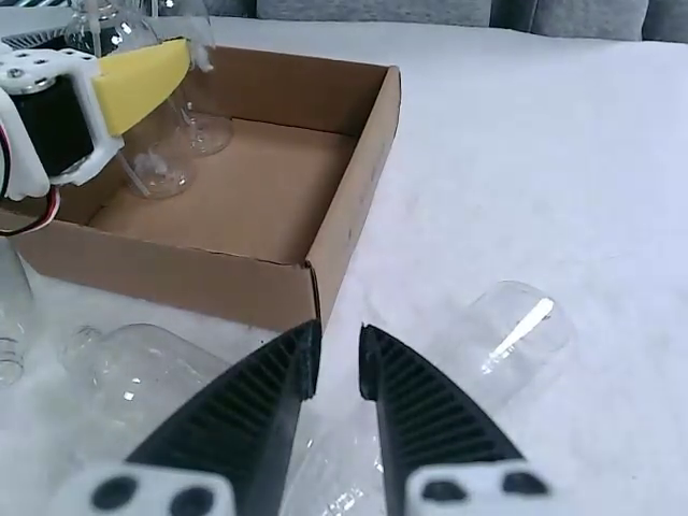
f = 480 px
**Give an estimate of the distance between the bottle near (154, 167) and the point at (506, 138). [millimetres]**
227

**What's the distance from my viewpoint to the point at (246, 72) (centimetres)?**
30.3

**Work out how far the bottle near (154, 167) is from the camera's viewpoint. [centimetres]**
30.2

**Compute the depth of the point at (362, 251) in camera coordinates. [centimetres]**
26.1

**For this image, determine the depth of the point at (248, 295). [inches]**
8.3

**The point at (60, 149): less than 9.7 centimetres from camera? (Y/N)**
N

